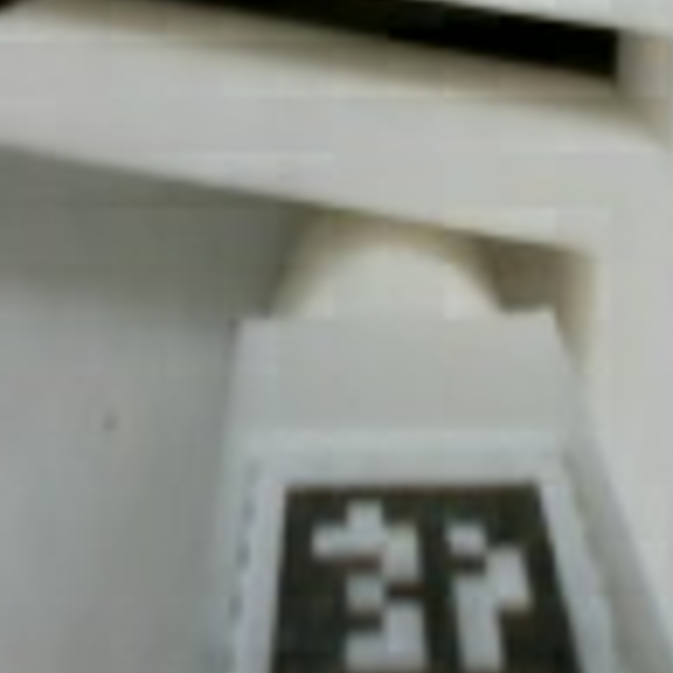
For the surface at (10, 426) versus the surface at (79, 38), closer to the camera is the surface at (79, 38).
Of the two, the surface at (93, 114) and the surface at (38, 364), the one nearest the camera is the surface at (93, 114).
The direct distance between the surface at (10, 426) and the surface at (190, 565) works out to 2.5cm.
